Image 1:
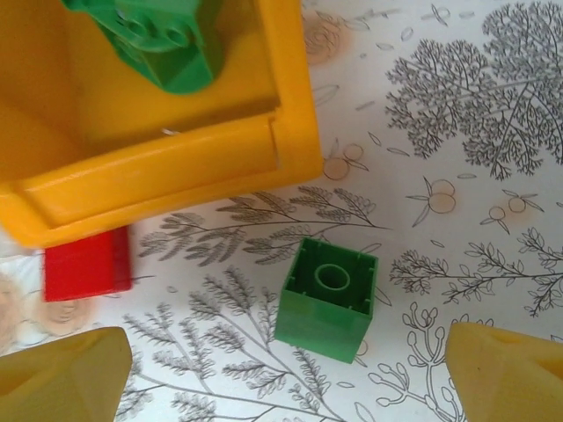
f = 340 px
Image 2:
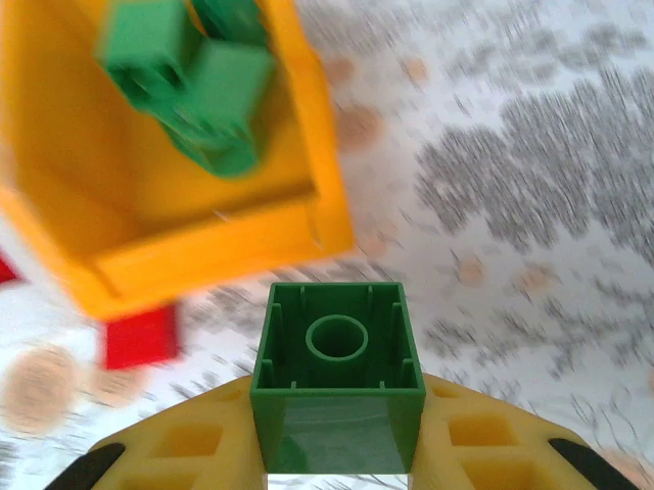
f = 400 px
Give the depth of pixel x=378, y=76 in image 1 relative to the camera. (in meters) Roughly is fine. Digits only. 0.16
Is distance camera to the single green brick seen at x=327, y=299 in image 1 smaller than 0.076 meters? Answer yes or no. no
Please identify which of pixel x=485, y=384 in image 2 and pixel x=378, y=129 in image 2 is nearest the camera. pixel x=485, y=384 in image 2
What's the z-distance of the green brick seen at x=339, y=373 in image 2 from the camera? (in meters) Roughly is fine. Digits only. 0.08
